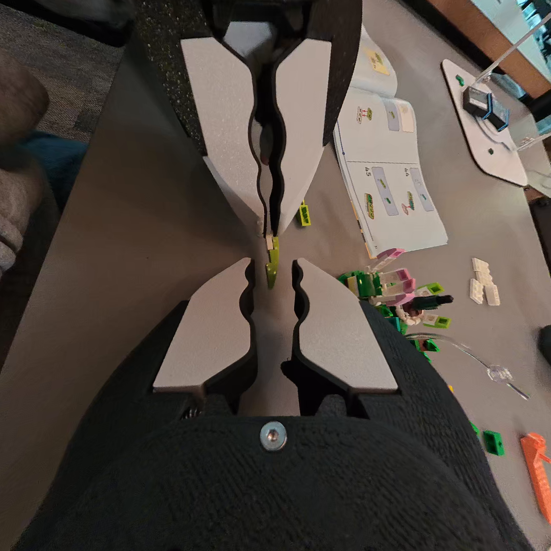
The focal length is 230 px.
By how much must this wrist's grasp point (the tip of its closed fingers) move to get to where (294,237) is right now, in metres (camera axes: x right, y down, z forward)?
(0.015, -0.021, 0.034)

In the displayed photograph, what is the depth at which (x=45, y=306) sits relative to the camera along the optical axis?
10.9 cm

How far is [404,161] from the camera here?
264 millimetres

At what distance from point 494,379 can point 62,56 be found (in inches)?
55.48

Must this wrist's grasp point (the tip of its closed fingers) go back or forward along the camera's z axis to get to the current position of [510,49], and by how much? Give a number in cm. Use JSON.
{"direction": "forward", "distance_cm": 21.4}

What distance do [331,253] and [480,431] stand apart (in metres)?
0.210

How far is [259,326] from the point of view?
5.89 inches

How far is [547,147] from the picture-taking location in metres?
1.889

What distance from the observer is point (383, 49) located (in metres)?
0.319

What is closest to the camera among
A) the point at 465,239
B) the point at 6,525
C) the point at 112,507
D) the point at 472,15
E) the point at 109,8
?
the point at 112,507

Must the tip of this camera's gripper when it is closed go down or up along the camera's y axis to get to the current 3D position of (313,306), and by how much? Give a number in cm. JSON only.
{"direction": "down", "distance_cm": 2.0}

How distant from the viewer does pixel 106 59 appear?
2.947ft

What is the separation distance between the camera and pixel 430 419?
0.057 m

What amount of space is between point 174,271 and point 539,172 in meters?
0.702

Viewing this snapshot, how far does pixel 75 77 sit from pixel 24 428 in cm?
123.6

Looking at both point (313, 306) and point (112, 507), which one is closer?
point (112, 507)

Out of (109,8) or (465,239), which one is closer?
(109,8)

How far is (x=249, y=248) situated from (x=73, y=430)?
127 millimetres

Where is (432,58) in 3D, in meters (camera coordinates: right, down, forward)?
(0.260, -0.360, 0.384)

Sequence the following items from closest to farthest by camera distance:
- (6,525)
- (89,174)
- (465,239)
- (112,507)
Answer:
(112,507) < (6,525) < (89,174) < (465,239)

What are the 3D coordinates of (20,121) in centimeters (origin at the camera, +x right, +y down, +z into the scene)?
(-14.8, -8.9, 13.4)

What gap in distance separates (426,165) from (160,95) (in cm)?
29.5

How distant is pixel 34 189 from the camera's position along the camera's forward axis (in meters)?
0.127

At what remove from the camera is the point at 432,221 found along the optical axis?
10.26 inches

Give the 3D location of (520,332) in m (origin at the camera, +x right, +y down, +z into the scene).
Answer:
(0.295, 0.068, 0.278)

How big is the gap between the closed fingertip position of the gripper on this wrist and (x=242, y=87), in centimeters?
8.7

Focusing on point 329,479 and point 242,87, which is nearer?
point 329,479
